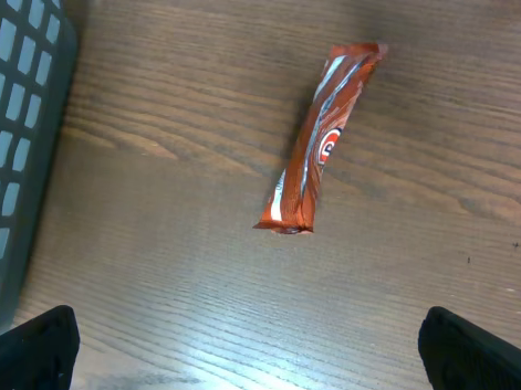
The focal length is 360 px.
In the approach direction, what's the distance between the fingertips and the orange-brown bar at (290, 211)? (in cm) Number only.
16.6

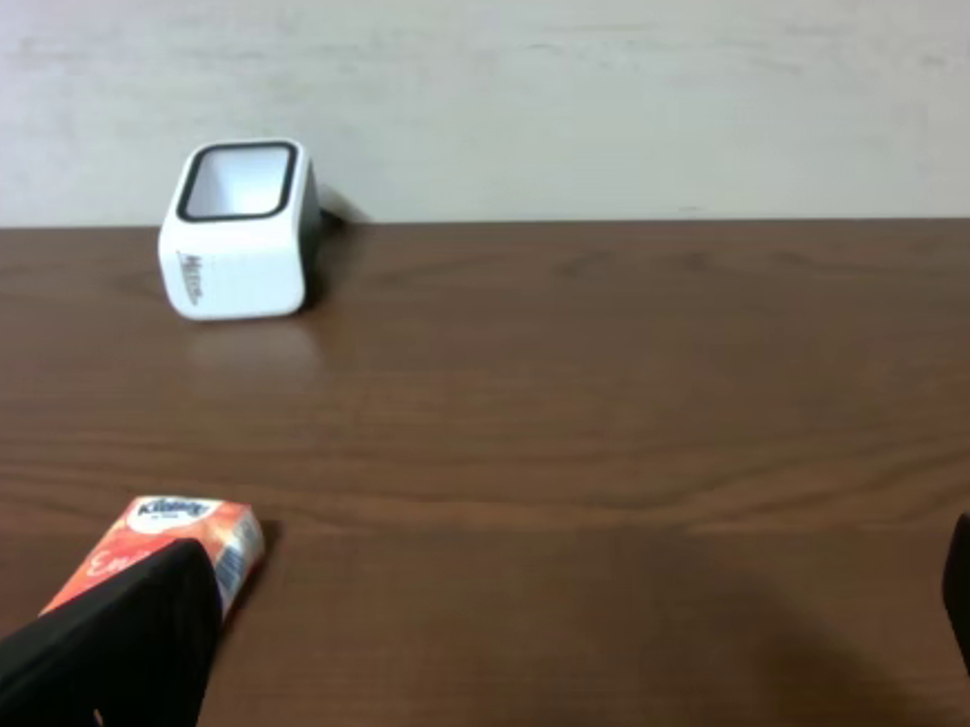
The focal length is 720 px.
In the approach direction, what's the distance between the fingertips and the small orange tissue pack? (in cm) Number only.
15.9

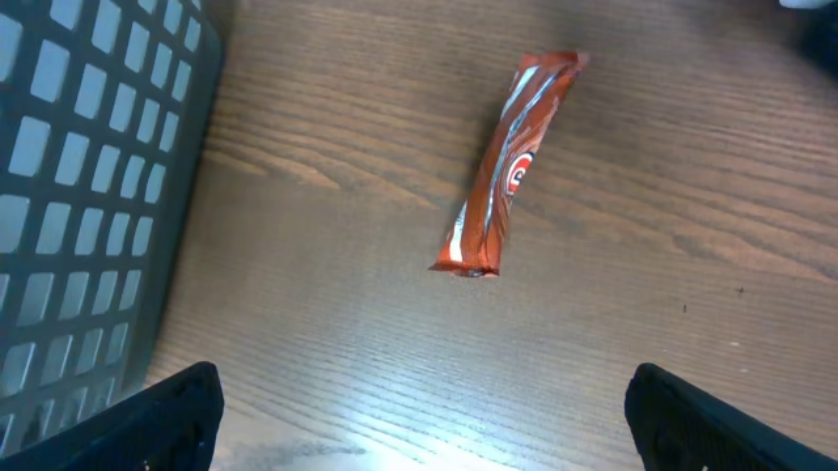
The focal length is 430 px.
In the approach direction, what's the distance between the fingertips and the orange-brown bar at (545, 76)? (in cm) Number only.
23.3

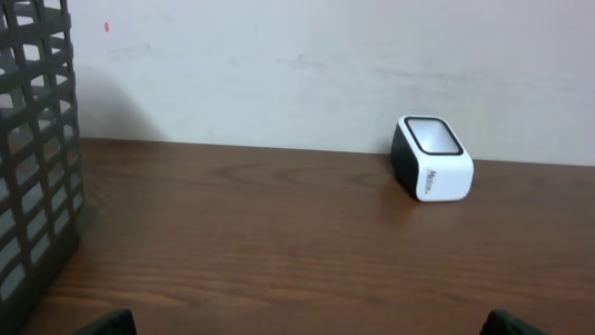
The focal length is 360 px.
In the approach direction, what's the distance between the fingertips and the basket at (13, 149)? (in cm) Number only.
14.8

